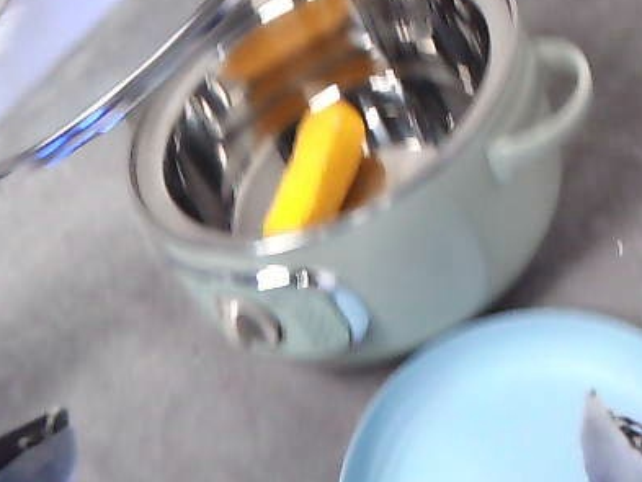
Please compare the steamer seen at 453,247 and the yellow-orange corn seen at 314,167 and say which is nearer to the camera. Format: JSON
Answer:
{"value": "steamer"}
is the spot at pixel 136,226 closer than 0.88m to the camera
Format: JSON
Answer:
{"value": true}
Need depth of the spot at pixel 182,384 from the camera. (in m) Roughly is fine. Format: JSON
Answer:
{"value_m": 0.50}
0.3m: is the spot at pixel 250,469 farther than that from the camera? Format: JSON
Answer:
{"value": true}
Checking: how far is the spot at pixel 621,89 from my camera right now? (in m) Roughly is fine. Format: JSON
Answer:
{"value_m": 0.50}
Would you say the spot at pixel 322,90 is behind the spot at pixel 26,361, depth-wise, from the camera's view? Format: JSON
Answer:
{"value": false}
